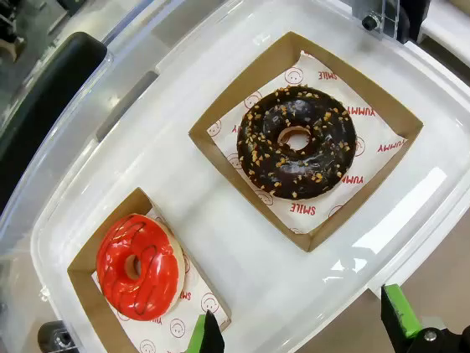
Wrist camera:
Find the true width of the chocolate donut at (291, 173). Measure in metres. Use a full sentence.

Side to side, the width of the chocolate donut at (291, 173) is about 0.091m.

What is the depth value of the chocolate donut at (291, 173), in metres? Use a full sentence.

The chocolate donut at (291, 173) has a depth from the camera of 0.216m.

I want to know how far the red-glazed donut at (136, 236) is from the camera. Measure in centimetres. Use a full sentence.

The red-glazed donut at (136, 236) has a depth from the camera of 24.0cm.

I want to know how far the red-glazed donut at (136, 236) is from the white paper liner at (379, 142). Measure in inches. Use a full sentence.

The 3D distance between the red-glazed donut at (136, 236) and the white paper liner at (379, 142) comes to 8.5in.

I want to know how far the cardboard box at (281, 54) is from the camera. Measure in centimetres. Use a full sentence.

The camera is separated from the cardboard box at (281, 54) by 24.7cm.

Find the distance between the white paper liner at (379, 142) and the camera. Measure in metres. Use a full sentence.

In camera coordinates, the white paper liner at (379, 142) has a depth of 0.237m.

